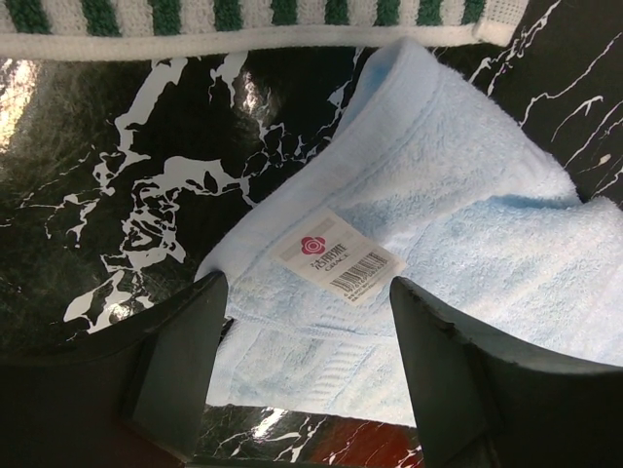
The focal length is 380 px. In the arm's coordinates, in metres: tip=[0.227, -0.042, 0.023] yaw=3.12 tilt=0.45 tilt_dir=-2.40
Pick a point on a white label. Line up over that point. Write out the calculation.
White label: at (325, 251)
Where the gripper would land: (303, 278)
Error right in the picture ~ 0.008 m
Error up in the picture ~ 0.014 m
Picture right, in the arm's axes = (cos(yaw), sin(yaw)) = (cos(3.12), sin(3.12)) = (-1.000, 0.022)
Picture up, in the arm's axes = (-sin(yaw), cos(yaw)) = (-0.022, -1.000)
Move = error right * picture right + error up * picture up = 0.008 * (-1.000, 0.022) + 0.014 * (-0.022, -1.000) = (-0.008, -0.014) m
Target = tip + move = (0.227, -0.042) + (-0.008, -0.014) = (0.219, -0.056) m
Length of the move = sqrt((-0.008)**2 + (-0.014)**2) = 0.016 m
Lined up already (within 0.02 m)? 0.016 < 0.02, so yes
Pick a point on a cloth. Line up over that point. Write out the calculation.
Cloth: at (426, 168)
Where the gripper would land: (303, 278)
Error right in the picture ~ 0.037 m
Error up in the picture ~ 0.050 m
Picture right, in the arm's axes = (cos(yaw), sin(yaw)) = (cos(3.12), sin(3.12)) = (-1.000, 0.022)
Picture up, in the arm's axes = (-sin(yaw), cos(yaw)) = (-0.022, -1.000)
Move = error right * picture right + error up * picture up = 0.037 * (-1.000, 0.022) + 0.050 * (-0.022, -1.000) = (-0.038, -0.049) m
Target = tip + move = (0.227, -0.042) + (-0.038, -0.049) = (0.189, -0.091) m
Length of the move = sqrt((-0.038)**2 + (-0.049)**2) = 0.062 m
Lined up already (within 0.02 m)? 0.062 >= 0.02, so no
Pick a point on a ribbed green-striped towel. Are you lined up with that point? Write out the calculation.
Ribbed green-striped towel: at (61, 29)
Where the gripper would land: (303, 278)
Error right in the picture ~ -0.061 m
Error up in the picture ~ 0.090 m
Picture right, in the arm's axes = (cos(yaw), sin(yaw)) = (cos(3.12), sin(3.12)) = (-1.000, 0.022)
Picture up, in the arm's axes = (-sin(yaw), cos(yaw)) = (-0.022, -1.000)
Move = error right * picture right + error up * picture up = -0.061 * (-1.000, 0.022) + 0.090 * (-0.022, -1.000) = (0.059, -0.091) m
Target = tip + move = (0.227, -0.042) + (0.059, -0.091) = (0.286, -0.133) m
Length of the move = sqrt(0.059**2 + (-0.091)**2) = 0.108 m
Lined up (within 0.02 m)? 0.108 >= 0.02, so no
